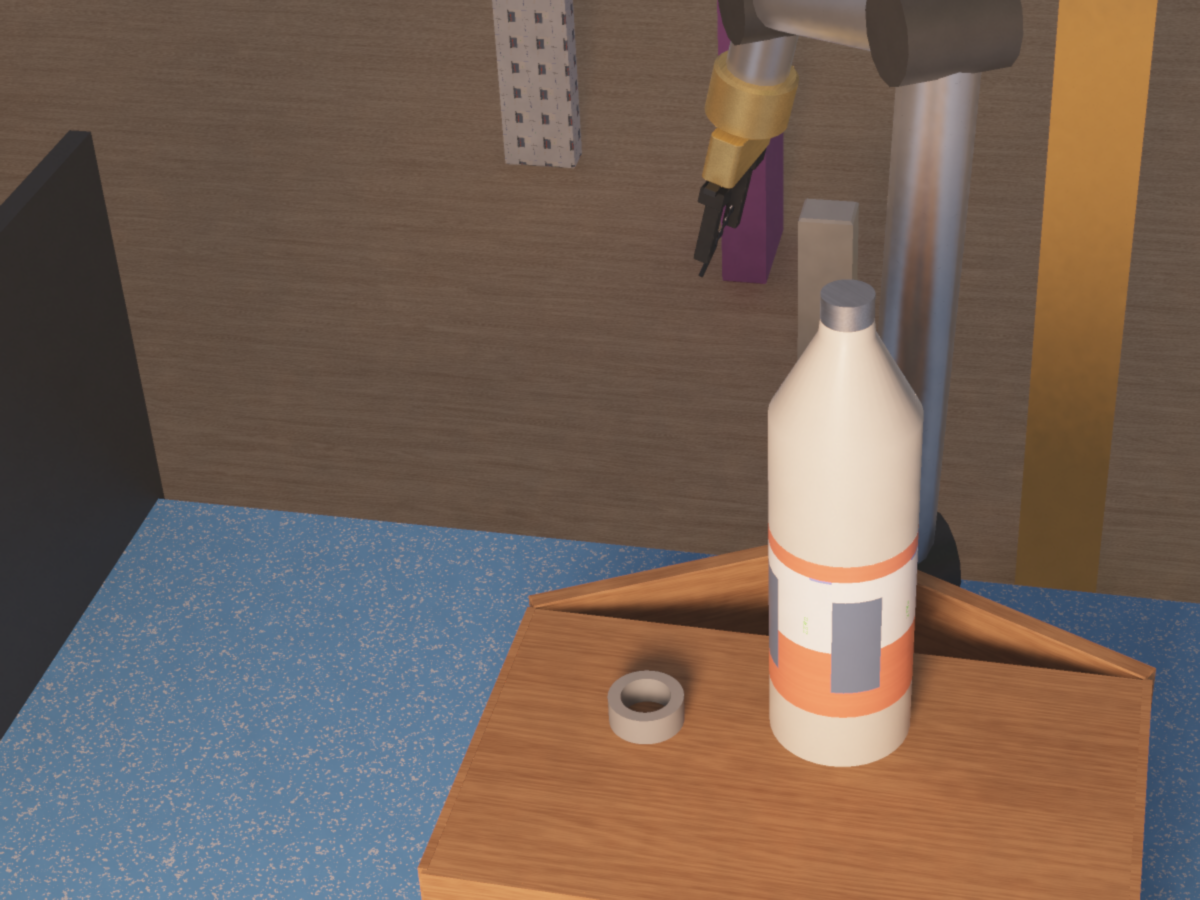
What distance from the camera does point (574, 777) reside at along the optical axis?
1347mm

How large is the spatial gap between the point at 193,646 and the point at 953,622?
72.6 cm

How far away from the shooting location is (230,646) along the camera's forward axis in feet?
6.225

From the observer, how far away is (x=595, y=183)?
4.525 m

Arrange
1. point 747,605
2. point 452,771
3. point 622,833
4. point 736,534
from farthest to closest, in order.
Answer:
point 736,534 > point 452,771 > point 747,605 > point 622,833

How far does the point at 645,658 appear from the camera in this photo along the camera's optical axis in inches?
56.51

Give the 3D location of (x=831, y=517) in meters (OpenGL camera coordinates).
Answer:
(0.130, -0.038, -1.236)

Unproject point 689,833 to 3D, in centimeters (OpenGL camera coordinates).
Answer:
(5.3, -22.8, -130.3)

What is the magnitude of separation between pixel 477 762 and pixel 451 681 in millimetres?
486

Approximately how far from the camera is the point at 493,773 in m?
1.353

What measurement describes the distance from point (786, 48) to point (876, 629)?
0.686m

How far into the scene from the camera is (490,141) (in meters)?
4.704

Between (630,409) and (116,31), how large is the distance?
2103 mm

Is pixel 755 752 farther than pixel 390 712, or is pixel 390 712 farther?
pixel 390 712

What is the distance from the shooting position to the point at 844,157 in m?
4.566

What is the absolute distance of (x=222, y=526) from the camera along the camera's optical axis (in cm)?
204.1

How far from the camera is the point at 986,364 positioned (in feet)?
12.790

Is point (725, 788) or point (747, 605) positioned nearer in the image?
point (725, 788)

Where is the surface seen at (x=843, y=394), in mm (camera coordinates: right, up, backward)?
(134, 31, -1206)

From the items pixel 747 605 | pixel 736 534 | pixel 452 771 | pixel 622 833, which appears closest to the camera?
pixel 622 833

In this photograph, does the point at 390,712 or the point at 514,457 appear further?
the point at 514,457

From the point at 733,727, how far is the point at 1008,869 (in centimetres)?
20.0

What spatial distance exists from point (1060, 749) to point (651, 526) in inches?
87.35
